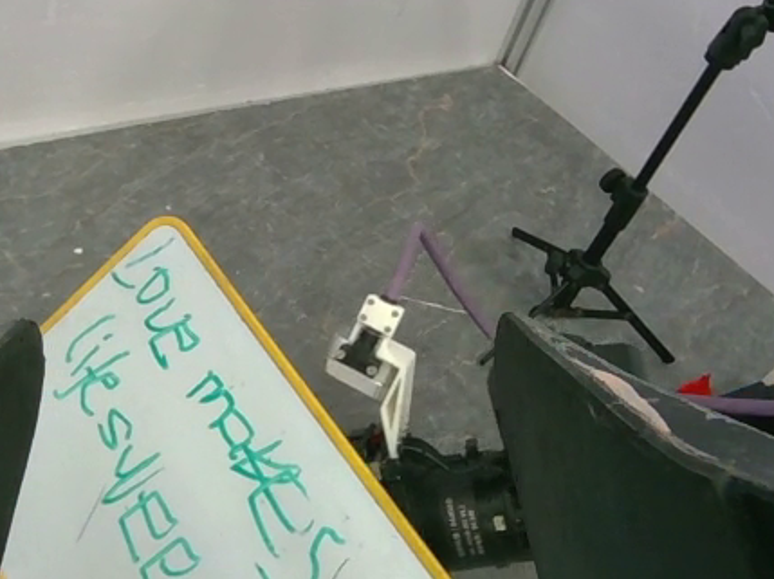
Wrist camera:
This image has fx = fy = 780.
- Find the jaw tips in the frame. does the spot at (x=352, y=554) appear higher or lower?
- lower
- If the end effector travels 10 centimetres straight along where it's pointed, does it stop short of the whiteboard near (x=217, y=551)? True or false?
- false
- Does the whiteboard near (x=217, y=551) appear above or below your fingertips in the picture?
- below
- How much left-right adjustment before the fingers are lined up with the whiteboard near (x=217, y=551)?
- 2.7 centimetres to the left
